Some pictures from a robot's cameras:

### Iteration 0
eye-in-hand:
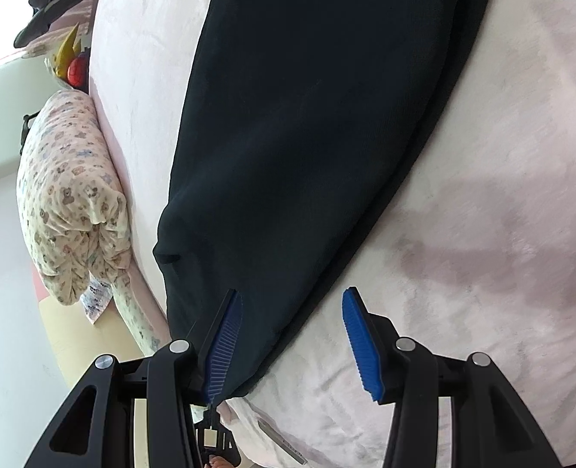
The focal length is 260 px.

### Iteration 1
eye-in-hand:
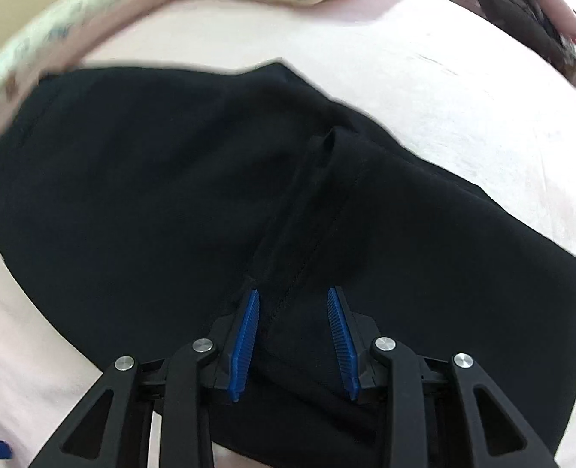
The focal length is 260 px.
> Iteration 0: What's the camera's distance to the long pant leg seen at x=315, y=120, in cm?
13.0 centimeters
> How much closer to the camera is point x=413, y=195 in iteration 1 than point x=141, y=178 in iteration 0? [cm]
29.8 centimeters
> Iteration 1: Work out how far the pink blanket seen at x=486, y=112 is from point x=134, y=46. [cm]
49.5 centimeters
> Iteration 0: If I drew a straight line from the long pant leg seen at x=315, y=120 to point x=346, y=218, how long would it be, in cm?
5.6 centimeters
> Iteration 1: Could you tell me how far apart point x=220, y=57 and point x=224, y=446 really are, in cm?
34.8 centimeters
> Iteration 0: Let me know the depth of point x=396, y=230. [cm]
12.7 centimeters
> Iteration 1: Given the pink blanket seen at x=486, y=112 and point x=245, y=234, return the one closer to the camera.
point x=245, y=234
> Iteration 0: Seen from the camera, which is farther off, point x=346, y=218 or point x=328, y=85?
point x=346, y=218
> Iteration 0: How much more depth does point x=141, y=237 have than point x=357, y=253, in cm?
43.8 centimeters
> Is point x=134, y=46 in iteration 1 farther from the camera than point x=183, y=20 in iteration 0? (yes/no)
yes
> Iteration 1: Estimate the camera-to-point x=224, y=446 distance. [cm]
10.5 centimeters
